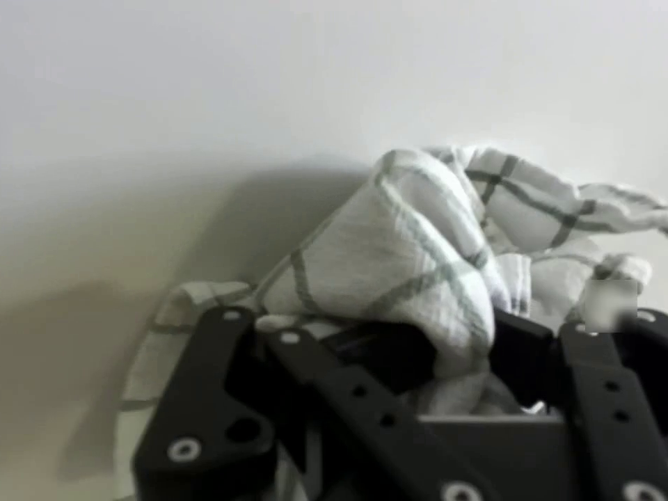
<question>Does the gap between the lens and pixel (x=414, y=74) exceed 20 centimeters?</question>
<answer>No.</answer>
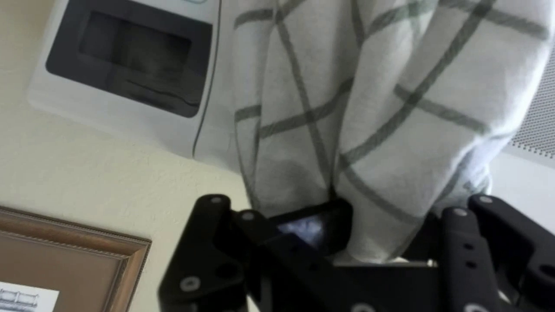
<question>Does the gap between the lens and pixel (x=486, y=259) exceed 13 centimeters?</question>
<answer>No.</answer>
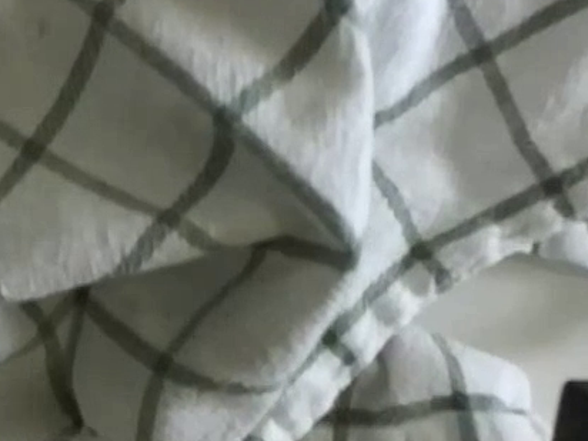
<question>Does the gap between the lens and pixel (x=294, y=33) exceed 40 centimeters?</question>
<answer>No.</answer>
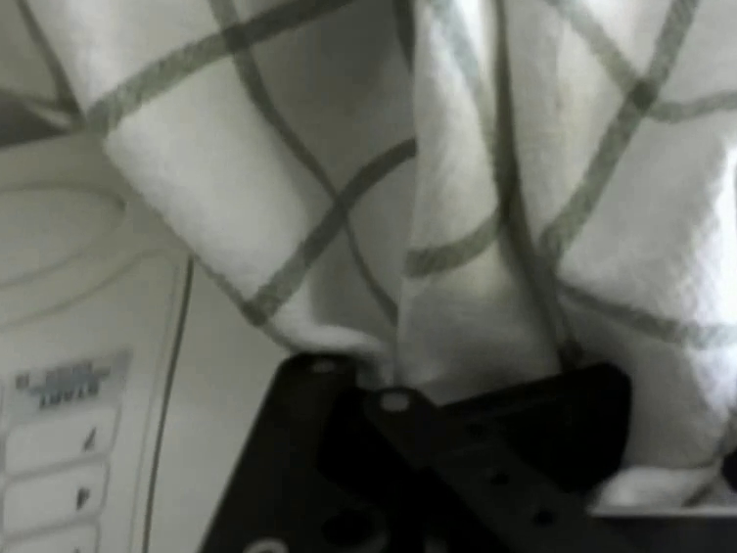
<question>Does the gap between the lens and pixel (x=722, y=432) exceed 6 centimeters?</question>
<answer>Yes.</answer>
